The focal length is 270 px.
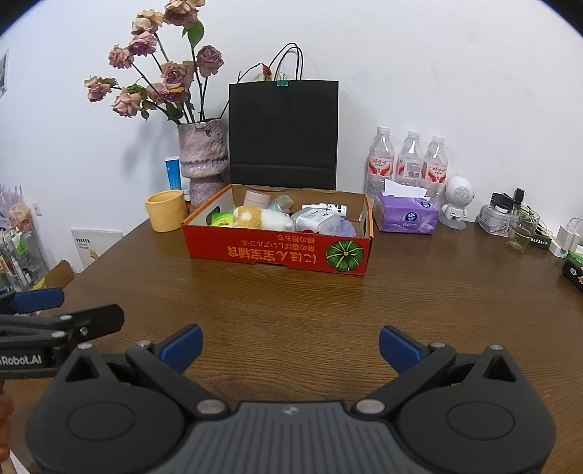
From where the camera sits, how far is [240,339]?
0.33m

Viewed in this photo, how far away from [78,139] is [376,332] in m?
1.24

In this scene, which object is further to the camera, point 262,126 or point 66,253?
point 66,253

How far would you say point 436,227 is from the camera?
2.019ft

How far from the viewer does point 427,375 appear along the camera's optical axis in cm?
6.7

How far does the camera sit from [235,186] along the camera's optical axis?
0.64 m

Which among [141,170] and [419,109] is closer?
[419,109]

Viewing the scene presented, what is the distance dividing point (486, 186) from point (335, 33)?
0.58 m

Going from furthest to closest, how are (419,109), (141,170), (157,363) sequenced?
1. (141,170)
2. (419,109)
3. (157,363)

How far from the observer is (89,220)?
97.8 cm

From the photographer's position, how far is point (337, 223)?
52.5cm

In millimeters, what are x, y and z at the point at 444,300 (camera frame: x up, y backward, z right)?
(-60, -385, 247)

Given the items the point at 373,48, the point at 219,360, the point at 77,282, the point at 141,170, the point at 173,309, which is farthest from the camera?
the point at 141,170

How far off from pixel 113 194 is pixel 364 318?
3.339 ft

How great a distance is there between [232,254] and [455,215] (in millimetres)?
576

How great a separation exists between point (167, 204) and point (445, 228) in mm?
684

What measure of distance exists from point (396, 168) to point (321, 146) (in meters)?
0.21

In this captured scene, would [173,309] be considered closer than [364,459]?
No

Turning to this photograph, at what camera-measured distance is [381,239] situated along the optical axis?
555mm

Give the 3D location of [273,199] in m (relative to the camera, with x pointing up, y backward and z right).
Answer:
(0.146, -0.615, -0.043)

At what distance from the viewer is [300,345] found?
0.32 meters

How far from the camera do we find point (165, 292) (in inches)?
16.00

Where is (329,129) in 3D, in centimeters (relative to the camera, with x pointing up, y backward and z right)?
(28.7, -53.1, 8.1)
